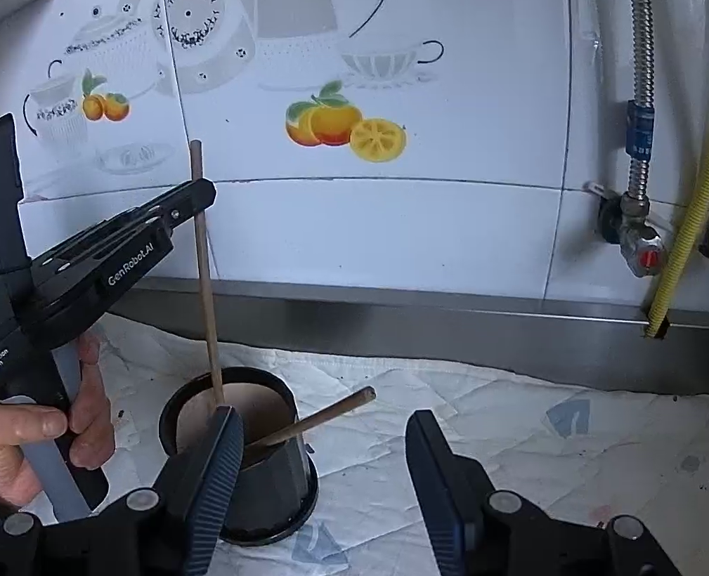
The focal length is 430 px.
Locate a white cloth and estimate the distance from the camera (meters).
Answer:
(529, 451), 0.364 meters

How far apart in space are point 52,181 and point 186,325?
0.827ft

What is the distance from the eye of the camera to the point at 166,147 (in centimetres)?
37.5

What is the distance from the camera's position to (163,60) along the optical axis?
326mm

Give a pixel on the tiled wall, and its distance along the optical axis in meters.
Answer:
(459, 212), 0.361 meters

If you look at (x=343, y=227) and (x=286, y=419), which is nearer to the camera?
(x=286, y=419)

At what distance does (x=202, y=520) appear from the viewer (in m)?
0.08

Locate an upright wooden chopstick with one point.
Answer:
(206,275)

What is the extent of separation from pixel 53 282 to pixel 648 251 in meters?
0.36

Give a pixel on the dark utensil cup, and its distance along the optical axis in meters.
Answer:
(280,493), 0.289 meters

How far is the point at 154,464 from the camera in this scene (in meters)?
0.37

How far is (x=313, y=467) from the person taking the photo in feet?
1.19

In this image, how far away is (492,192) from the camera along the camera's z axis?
34.5 centimetres

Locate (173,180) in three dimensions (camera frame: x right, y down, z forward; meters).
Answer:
(-0.179, -0.109, 0.395)

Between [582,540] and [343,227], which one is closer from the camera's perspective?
[582,540]

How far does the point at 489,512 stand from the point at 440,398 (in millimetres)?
343

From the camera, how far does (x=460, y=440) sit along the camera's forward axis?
389mm

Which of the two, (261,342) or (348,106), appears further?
(261,342)

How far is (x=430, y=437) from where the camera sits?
0.10 metres

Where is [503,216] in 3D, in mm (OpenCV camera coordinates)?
(129, -62, 354)

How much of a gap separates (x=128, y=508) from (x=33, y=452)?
148 millimetres
